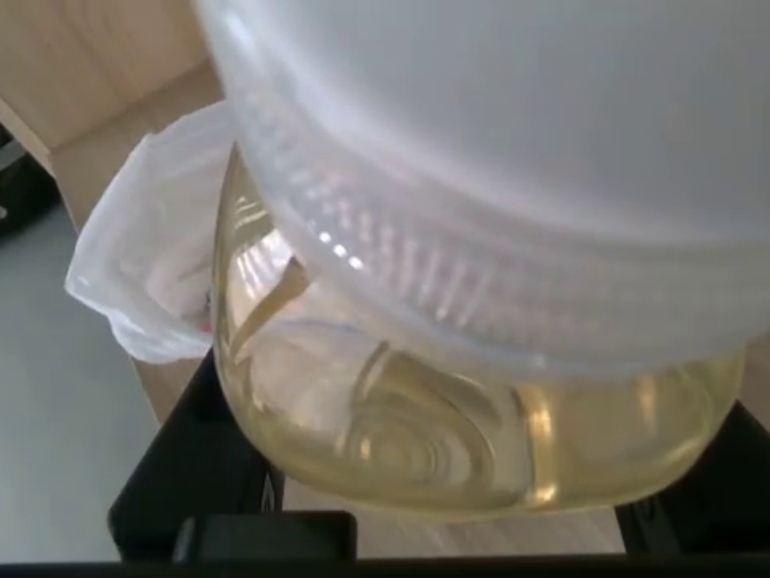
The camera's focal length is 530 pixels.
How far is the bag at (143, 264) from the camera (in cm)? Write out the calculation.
True size ≈ 17.2 cm
Edge pixels: (133, 355), (158, 133)
Apparent size = sqrt((158 - 133)^2 + (355 - 133)^2) = 223 px
Distance from the camera = focal length * true size / apparent size = 530 * 17.2 / 223 = 40.9 cm
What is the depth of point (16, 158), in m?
1.861
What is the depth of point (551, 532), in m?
0.312
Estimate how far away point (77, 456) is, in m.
1.253
